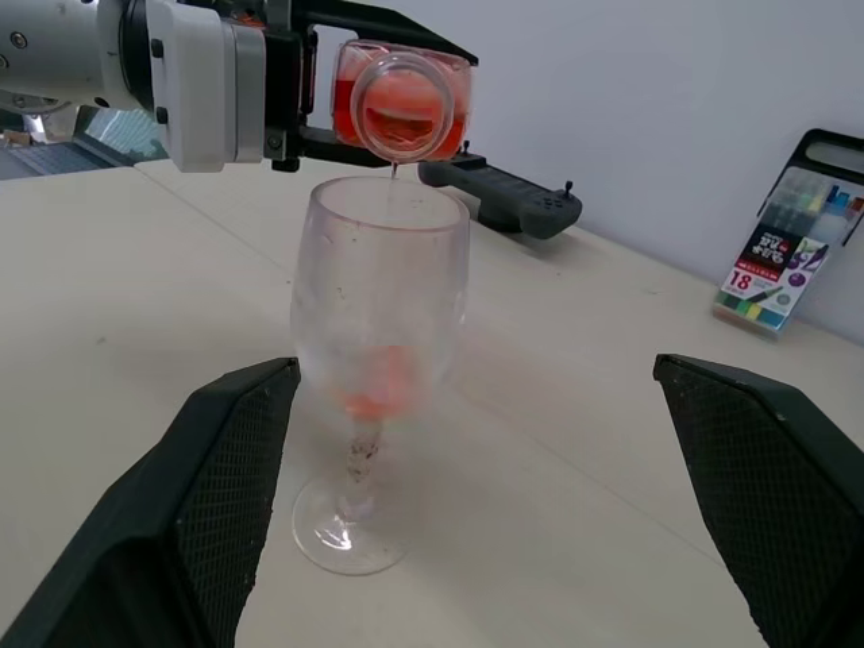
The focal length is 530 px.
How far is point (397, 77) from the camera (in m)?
0.19
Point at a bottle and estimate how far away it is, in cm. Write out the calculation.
Location: (400, 97)
Edge pixels: (333, 94), (468, 115)
Apparent span = √((468 − 333)² + (115 − 94)²) = 137 px
True span ≈ 5.2 cm
Distance = focal length × true span ÷ apparent span = 530 × 5.2 ÷ 137 = 20.1 cm
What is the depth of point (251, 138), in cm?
19.2
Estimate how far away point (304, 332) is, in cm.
19.5
